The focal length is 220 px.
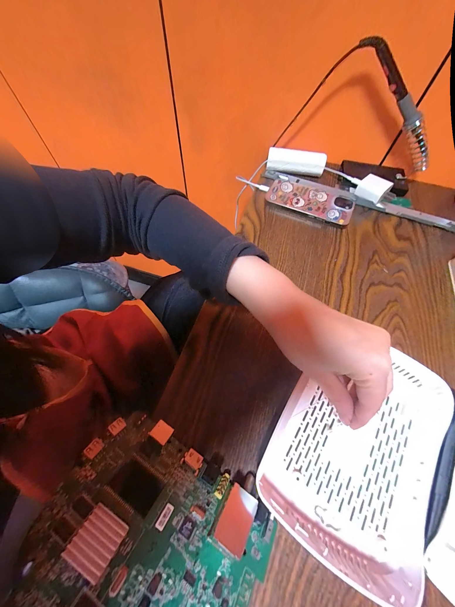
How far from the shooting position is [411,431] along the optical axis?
218mm

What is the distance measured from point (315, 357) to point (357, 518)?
15.2cm

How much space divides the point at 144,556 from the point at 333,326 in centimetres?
20.7

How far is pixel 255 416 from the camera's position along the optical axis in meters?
0.228

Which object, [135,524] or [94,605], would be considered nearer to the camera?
[94,605]

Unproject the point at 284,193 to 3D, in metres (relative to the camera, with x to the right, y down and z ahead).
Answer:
(0.097, -0.187, 0.377)

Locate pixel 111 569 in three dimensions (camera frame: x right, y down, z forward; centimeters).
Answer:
(-7.6, 17.5, 14.5)

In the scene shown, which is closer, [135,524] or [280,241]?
[135,524]

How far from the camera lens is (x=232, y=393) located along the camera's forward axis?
0.238m

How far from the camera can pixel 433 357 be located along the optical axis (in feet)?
0.859

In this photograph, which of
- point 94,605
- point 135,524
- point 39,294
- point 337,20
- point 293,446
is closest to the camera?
point 94,605

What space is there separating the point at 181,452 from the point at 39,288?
49.2 cm

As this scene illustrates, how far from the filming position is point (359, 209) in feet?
1.240

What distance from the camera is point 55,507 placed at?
0.157 m

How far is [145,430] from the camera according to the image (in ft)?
0.683

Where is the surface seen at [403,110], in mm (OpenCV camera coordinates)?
(258, -283, 324)

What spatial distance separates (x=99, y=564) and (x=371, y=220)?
49.6 cm

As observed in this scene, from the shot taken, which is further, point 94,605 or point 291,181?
point 291,181

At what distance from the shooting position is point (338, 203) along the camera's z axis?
1.208 feet

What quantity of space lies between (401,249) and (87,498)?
46.9 centimetres

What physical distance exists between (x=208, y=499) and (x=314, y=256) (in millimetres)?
310

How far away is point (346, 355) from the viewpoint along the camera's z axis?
14.7 cm

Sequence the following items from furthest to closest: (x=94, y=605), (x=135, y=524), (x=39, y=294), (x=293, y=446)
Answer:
1. (x=39, y=294)
2. (x=293, y=446)
3. (x=135, y=524)
4. (x=94, y=605)
